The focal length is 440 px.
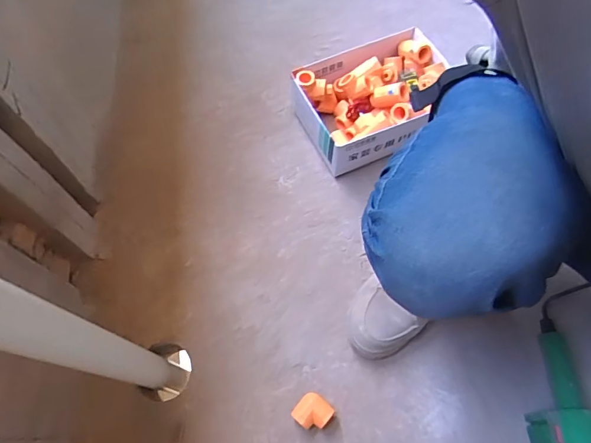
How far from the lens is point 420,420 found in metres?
0.66

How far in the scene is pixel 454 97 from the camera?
0.45 meters

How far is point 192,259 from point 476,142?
0.58 m

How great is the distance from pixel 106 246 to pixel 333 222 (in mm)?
414

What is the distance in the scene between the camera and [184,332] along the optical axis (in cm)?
72.7

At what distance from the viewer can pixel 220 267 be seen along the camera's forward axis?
781mm

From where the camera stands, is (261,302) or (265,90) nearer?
(261,302)

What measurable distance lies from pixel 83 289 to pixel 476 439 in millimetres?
685

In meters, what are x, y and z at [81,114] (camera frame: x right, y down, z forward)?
(-0.387, -0.193, 0.786)

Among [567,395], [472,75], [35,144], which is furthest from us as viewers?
[35,144]

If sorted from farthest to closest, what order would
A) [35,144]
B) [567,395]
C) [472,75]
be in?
[35,144]
[567,395]
[472,75]

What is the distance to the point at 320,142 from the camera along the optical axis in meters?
0.81

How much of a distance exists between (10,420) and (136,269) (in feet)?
0.97

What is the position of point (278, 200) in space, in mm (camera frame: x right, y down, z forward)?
(-33, -40, 832)

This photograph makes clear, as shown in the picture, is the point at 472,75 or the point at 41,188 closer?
the point at 472,75

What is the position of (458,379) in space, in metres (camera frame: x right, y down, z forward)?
(0.256, 0.248, 0.684)

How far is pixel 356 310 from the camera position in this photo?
701mm

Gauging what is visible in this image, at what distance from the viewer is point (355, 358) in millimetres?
703

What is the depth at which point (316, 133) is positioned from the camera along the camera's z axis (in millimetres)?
808

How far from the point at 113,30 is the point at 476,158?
84.6 cm

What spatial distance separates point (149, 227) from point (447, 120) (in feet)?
1.93

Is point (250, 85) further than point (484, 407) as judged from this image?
Yes

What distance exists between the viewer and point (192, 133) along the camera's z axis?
2.930 ft
